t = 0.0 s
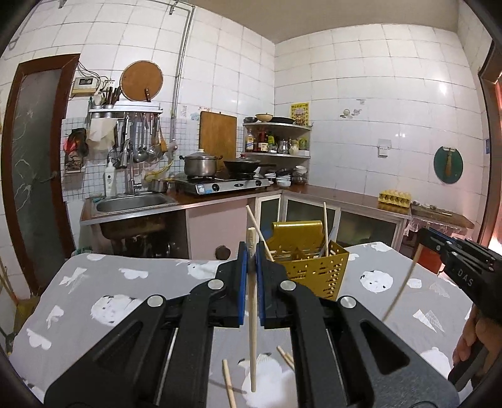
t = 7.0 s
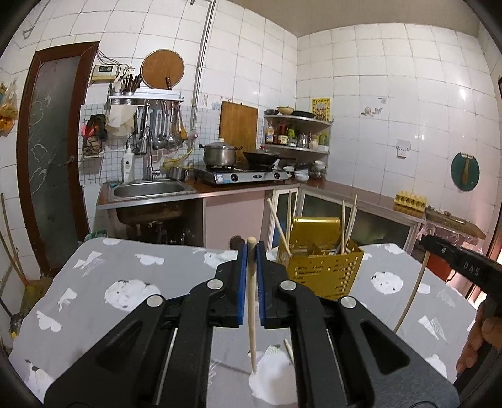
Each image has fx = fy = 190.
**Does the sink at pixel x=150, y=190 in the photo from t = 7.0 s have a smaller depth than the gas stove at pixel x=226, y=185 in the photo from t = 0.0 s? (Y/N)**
Y

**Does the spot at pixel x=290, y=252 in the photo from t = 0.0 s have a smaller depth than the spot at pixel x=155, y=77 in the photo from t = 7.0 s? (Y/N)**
Y

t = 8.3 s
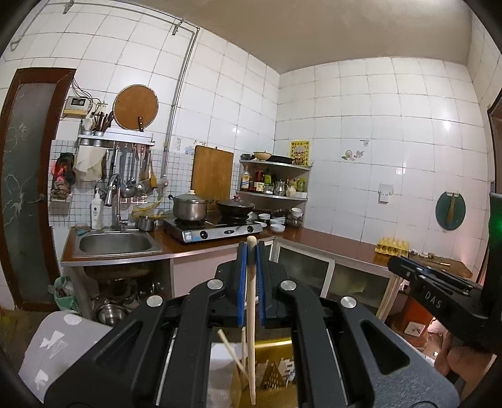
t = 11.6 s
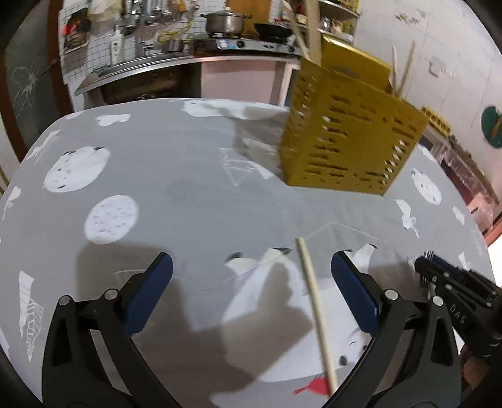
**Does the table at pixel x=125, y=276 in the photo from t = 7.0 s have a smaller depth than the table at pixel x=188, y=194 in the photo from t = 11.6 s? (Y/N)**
N

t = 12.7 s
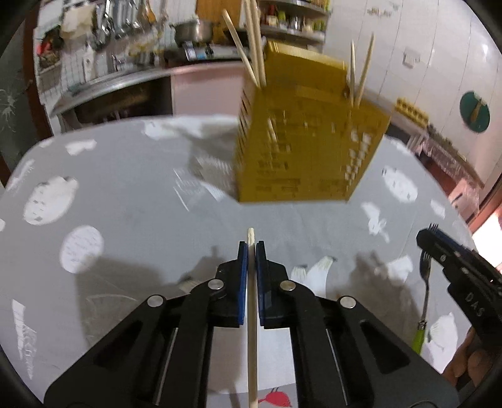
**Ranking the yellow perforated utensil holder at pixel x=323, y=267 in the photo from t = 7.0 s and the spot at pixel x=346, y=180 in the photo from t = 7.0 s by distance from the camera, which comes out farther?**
The spot at pixel x=346, y=180 in the photo from t = 7.0 s

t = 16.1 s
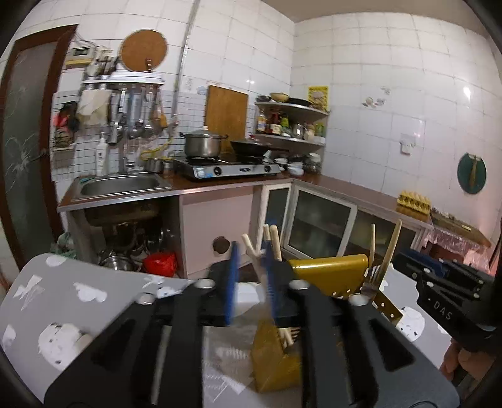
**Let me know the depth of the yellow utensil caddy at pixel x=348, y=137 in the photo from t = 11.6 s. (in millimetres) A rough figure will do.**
Approx. 166 mm

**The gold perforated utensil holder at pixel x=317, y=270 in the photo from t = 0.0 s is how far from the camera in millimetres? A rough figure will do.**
Approx. 304 mm

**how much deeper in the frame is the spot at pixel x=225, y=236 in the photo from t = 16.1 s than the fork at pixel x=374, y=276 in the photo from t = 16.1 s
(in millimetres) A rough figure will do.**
Approx. 1091 mm

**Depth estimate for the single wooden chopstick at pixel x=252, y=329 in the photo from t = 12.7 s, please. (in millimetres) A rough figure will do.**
Approx. 97 mm

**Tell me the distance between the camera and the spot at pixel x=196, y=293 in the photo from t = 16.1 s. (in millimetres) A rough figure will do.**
Approx. 71 mm

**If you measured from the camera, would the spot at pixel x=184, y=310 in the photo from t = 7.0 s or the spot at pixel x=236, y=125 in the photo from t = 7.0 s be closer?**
The spot at pixel x=184, y=310 in the photo from t = 7.0 s

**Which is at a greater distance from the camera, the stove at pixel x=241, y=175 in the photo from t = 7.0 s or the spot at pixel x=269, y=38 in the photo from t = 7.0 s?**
The spot at pixel x=269, y=38 in the photo from t = 7.0 s

